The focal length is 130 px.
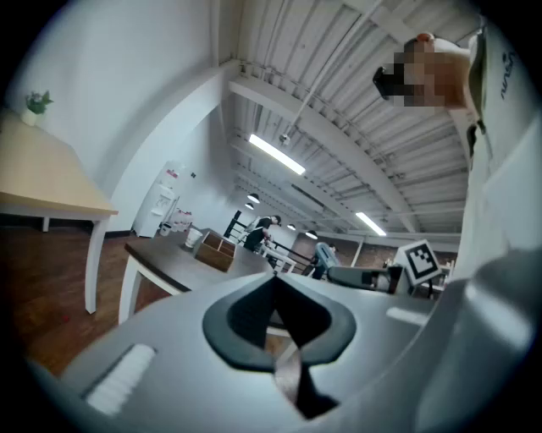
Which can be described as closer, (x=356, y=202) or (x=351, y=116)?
(x=351, y=116)

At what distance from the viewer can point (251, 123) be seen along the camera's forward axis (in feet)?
8.040

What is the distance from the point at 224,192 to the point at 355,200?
14.925 ft

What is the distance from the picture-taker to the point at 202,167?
2.741m

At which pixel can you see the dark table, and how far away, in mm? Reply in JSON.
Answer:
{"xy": [168, 258], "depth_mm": 402}

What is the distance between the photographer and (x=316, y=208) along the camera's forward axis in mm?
4251

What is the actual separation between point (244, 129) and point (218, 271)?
10.443ft

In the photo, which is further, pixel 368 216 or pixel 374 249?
pixel 374 249

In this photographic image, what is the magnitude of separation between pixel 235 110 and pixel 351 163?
2.508 m

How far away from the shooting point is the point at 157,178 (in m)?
1.526

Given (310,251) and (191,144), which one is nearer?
(191,144)

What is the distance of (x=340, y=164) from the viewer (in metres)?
2.345

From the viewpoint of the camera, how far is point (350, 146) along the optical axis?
165.4 cm

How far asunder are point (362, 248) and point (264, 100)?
16.472 ft

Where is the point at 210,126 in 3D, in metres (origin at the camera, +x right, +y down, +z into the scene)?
(-1.174, -1.692, 2.060)

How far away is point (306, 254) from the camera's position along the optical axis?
4.808m

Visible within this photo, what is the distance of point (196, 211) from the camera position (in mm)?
3704

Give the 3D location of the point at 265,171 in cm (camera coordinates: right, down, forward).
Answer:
(-18.7, -142.6, 418.5)
